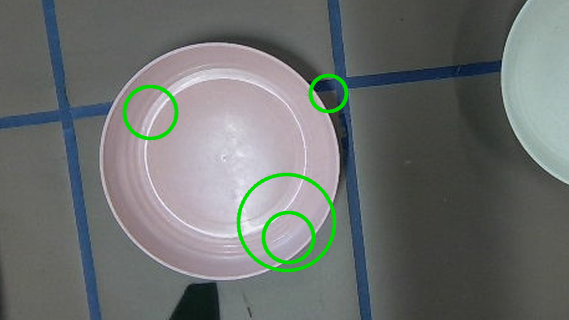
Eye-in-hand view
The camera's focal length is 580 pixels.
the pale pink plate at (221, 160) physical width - 0.201 m
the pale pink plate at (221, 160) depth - 0.505 m
